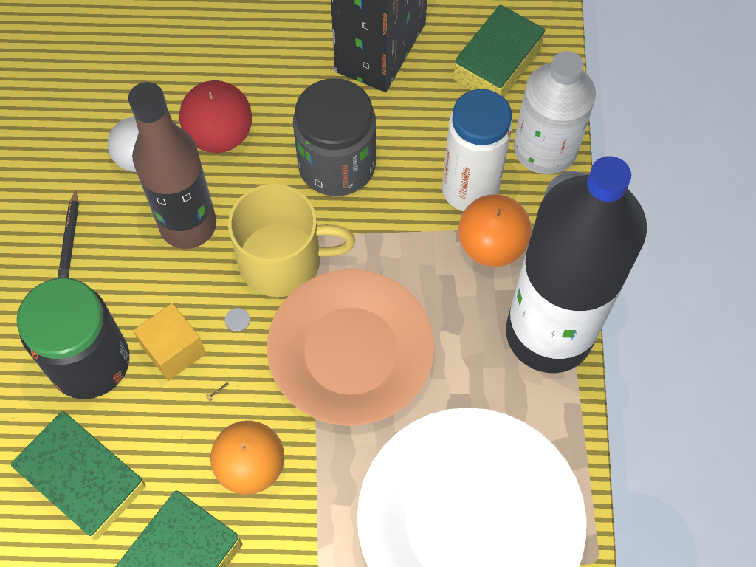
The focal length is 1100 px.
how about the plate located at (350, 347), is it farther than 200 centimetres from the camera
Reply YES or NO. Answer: NO
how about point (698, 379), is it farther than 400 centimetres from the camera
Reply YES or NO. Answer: NO
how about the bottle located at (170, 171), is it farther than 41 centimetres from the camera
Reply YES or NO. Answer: YES
